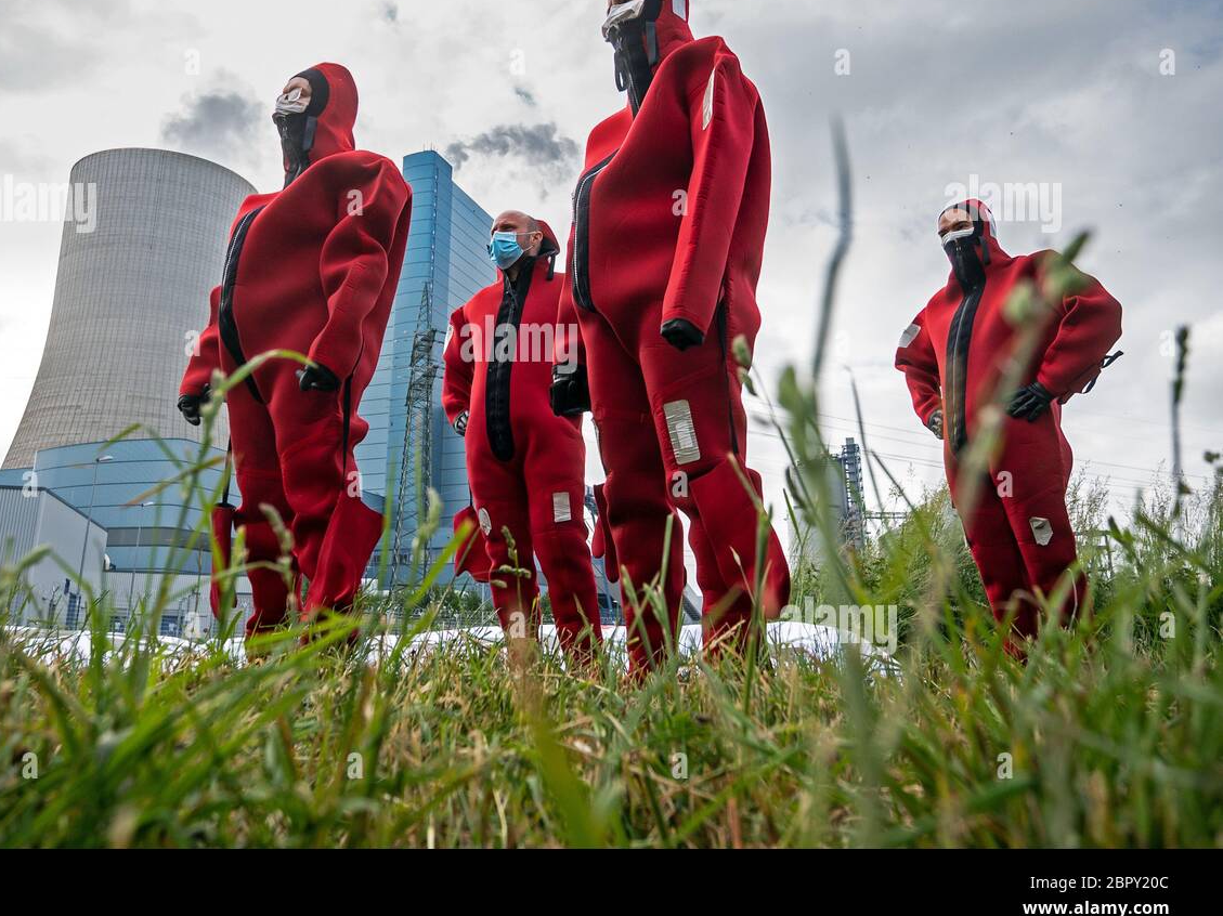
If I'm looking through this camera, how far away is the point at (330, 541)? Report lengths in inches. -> Roughly 127.1in from the viewpoint.
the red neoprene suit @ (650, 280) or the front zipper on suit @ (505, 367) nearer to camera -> I'd say the red neoprene suit.
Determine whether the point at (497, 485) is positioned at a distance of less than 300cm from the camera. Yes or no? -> no
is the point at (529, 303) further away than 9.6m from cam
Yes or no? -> no
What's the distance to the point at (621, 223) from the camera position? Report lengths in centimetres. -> Depth: 308.3cm.
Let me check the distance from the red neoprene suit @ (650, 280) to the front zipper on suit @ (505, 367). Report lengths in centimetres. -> 82.2cm
